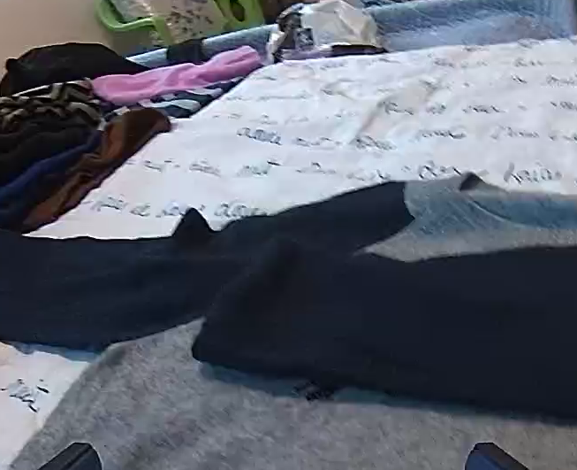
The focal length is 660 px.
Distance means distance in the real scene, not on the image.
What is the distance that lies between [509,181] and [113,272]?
0.268 meters

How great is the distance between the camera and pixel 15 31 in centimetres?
220.7

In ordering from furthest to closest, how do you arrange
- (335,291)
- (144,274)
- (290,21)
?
(290,21)
(144,274)
(335,291)

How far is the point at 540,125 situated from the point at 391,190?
153 mm

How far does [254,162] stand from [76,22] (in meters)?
2.154

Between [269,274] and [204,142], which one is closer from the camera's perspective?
[269,274]

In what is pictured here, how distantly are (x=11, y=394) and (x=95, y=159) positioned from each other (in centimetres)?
35.6

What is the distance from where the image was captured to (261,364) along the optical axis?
0.293 m

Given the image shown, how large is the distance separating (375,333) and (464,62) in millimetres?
470

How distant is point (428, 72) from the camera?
26.19 inches

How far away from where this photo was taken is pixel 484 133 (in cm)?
48.2

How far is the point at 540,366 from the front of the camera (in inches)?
9.42

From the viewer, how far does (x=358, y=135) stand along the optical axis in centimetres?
55.1

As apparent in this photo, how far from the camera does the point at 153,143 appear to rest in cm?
68.0

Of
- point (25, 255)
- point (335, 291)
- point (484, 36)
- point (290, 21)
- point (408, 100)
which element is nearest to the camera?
point (335, 291)

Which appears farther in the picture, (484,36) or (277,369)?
(484,36)

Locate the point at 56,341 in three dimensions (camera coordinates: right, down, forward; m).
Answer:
(-0.143, 0.064, 0.388)

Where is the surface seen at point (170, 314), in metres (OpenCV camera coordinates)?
(-0.066, 0.044, 0.367)

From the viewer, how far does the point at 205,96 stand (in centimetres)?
85.3

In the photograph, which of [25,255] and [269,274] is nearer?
[269,274]

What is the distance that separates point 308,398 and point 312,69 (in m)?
0.638

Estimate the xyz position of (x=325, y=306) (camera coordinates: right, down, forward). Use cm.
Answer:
(1.8, 3.4, 31.4)

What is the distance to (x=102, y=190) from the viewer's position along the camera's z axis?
1.997 ft
